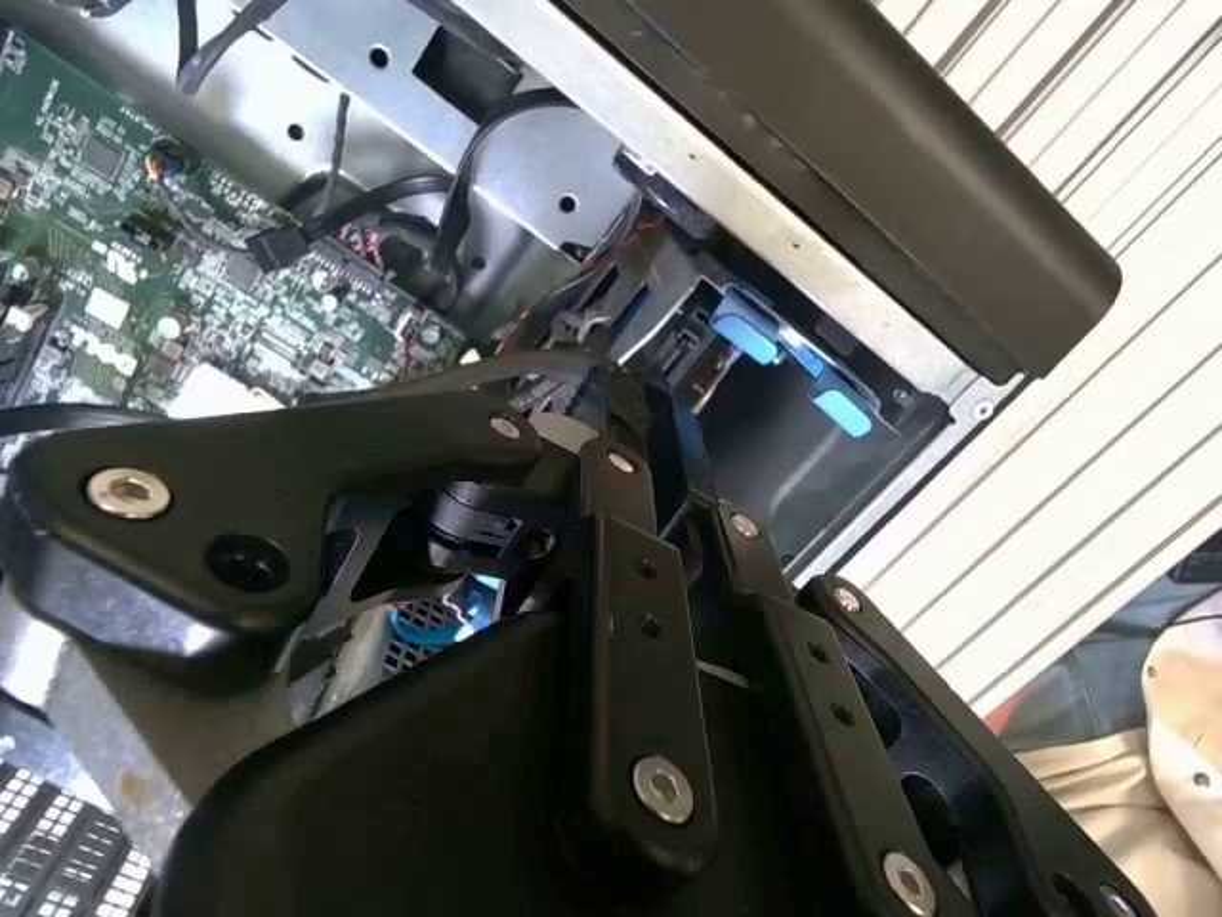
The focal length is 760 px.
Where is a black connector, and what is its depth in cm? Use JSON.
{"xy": [281, 247], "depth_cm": 26.8}
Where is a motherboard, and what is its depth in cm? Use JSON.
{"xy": [138, 306], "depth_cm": 29.6}
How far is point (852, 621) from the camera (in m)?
0.11
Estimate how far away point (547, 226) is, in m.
0.22
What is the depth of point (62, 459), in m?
0.07
